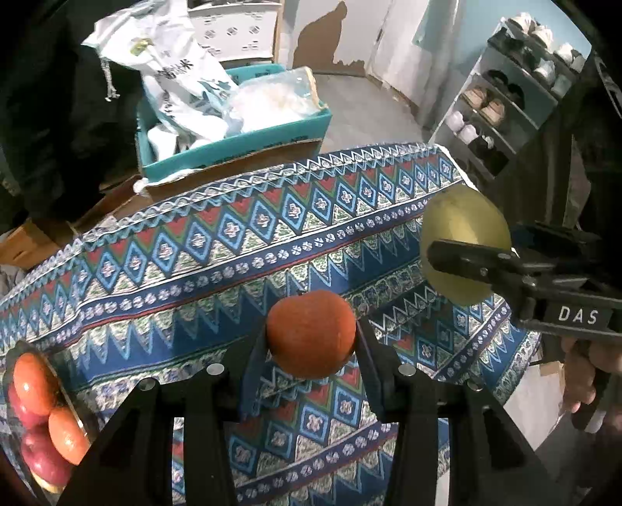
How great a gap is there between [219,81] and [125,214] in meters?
0.376

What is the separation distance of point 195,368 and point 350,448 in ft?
0.529

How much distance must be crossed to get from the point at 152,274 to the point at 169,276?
0.019 metres

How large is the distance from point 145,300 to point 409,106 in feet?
5.593

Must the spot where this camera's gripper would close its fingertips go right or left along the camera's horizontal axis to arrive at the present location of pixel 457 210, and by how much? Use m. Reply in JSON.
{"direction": "right", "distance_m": 0.089}

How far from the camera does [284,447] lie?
0.542 ft

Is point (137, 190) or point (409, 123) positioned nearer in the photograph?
point (137, 190)

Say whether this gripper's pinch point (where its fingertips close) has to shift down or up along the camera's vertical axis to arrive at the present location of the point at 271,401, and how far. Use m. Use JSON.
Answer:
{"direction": "down", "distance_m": 0.088}

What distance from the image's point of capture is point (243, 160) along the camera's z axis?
368mm

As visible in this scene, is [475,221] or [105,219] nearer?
[475,221]

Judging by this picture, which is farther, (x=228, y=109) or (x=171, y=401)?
(x=228, y=109)

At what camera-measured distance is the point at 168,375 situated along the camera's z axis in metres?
0.166

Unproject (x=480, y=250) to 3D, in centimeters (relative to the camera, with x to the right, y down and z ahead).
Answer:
(8.7, -0.6, 9.8)

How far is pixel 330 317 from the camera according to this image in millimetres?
103

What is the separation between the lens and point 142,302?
0.185 m

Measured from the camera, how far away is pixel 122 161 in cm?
48.6

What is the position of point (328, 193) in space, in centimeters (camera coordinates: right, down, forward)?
(2.3, -8.2, 27.7)

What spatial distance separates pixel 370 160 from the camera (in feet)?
1.003

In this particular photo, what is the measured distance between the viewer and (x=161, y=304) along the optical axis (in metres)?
0.191

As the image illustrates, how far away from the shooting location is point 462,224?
4.63 inches

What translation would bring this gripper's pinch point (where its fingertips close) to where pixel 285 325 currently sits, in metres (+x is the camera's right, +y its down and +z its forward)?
(-0.010, -0.008, -0.029)

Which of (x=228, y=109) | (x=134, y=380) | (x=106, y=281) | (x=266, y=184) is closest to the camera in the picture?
(x=134, y=380)

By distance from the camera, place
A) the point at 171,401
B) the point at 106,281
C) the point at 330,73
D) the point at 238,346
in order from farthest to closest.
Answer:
the point at 330,73
the point at 106,281
the point at 238,346
the point at 171,401

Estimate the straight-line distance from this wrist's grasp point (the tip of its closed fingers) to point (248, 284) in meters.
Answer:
0.113

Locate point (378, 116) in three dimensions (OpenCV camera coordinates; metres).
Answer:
(0.376, -0.789, 1.078)

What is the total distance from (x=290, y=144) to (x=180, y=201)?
24.5 centimetres

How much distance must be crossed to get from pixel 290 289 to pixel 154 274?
5.48 inches
